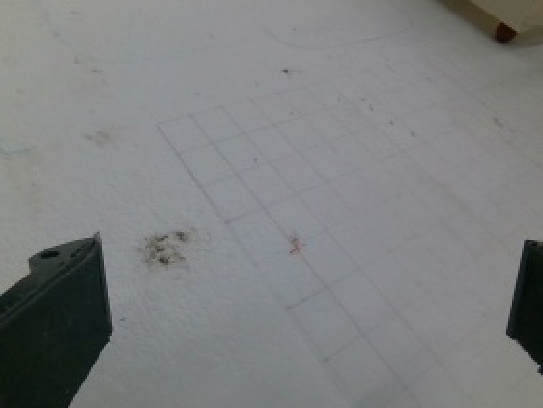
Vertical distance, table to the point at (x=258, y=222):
0.0 cm
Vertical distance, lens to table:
14.9 cm
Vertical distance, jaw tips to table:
5.9 cm
